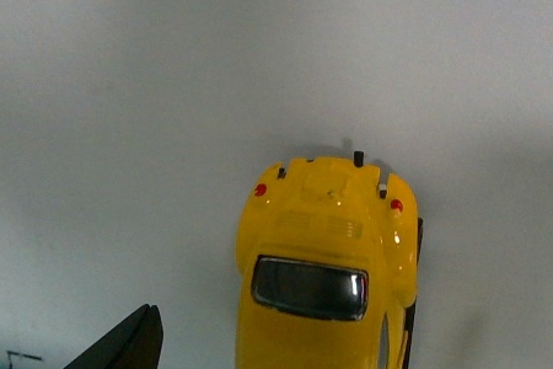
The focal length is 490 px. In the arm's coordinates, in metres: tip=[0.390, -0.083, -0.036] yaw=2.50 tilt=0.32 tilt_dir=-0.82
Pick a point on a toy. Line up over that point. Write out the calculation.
Toy: pixel (325, 335)
Spot straight below the gripper: (349, 308)
Offset right in the image ≈ -0.002 m
Offset up in the image ≈ 0.000 m
Image right, in the arm's axes = (cos(yaw), sin(yaw)) = (cos(2.50), sin(2.50)) = (-0.801, 0.598)
Image up, in the arm's axes = (-sin(yaw), cos(yaw)) = (-0.598, -0.801)
Move = offset right × image right + offset up × image up = -0.002 × (-0.801, 0.598) + 0.000 × (-0.598, -0.801) = (0.002, -0.001) m
New position = tip + move = (0.390, -0.083) + (0.002, -0.001) = (0.392, -0.084) m
Length of the move = √(0.002² + (-0.001)²) = 0.002 m
Lined up to begin with (within 0.02 m)? 0.002 < 0.02, so yes
